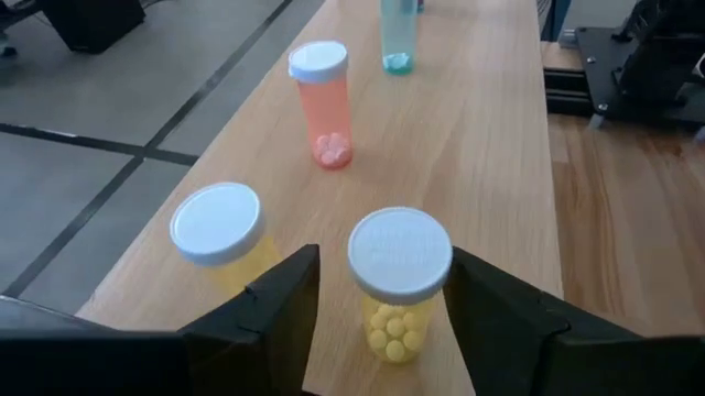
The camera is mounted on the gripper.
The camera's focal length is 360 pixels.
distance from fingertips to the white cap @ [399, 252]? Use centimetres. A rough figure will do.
About 2 cm
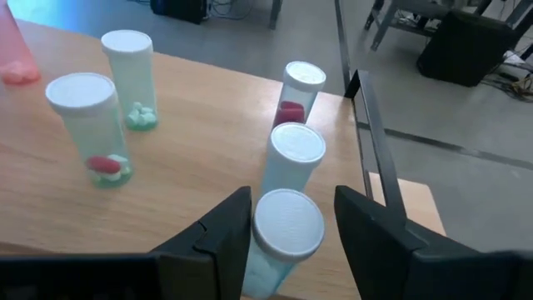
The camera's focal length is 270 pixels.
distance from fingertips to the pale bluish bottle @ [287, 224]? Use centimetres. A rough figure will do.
About 2 cm
